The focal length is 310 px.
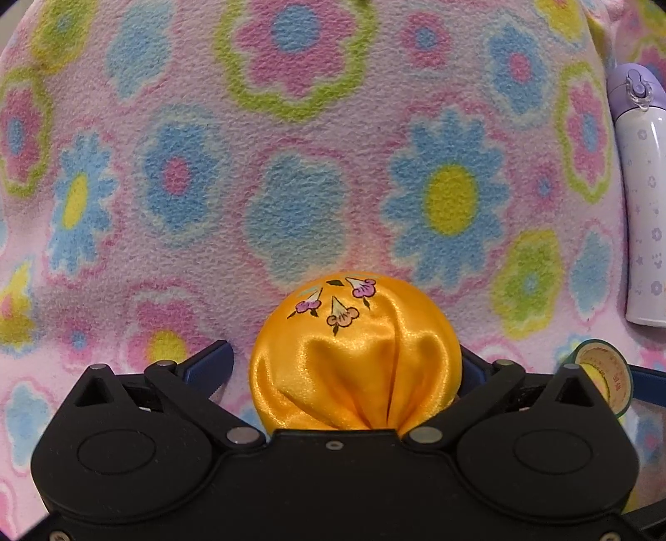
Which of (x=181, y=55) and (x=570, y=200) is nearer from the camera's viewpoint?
(x=181, y=55)

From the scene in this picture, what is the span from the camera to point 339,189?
4.80 inches

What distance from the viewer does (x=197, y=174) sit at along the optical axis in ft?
0.376

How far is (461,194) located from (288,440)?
117 millimetres

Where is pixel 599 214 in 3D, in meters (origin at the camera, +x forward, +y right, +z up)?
(0.132, 0.157, 0.034)

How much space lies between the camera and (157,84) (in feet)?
0.334

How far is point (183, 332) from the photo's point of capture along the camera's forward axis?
0.430 feet

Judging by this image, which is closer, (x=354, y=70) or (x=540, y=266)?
(x=354, y=70)

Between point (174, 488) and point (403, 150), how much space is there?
5.18 inches

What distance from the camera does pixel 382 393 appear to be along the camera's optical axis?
0.092m

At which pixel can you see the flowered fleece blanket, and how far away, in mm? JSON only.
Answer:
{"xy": [291, 167], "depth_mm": 118}

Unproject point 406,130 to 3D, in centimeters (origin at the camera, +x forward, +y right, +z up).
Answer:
(11.5, 2.9, 5.8)

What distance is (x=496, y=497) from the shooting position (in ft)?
0.125

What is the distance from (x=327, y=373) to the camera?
3.66 inches

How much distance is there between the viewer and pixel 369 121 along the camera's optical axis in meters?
0.114

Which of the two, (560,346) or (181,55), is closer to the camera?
(181,55)

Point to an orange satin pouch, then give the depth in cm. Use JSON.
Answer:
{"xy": [354, 354], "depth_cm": 9.2}

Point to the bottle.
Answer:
[643,208]

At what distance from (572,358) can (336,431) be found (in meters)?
0.131
